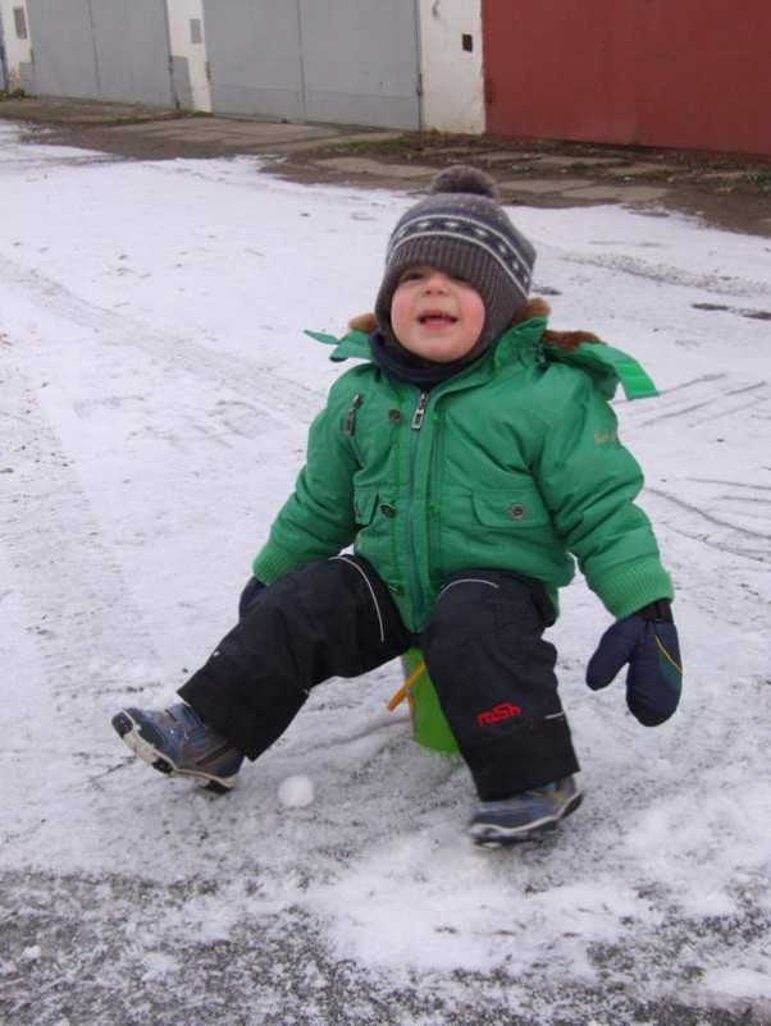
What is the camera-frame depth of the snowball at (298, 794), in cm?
214.8
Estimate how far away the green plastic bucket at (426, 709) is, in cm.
224.2
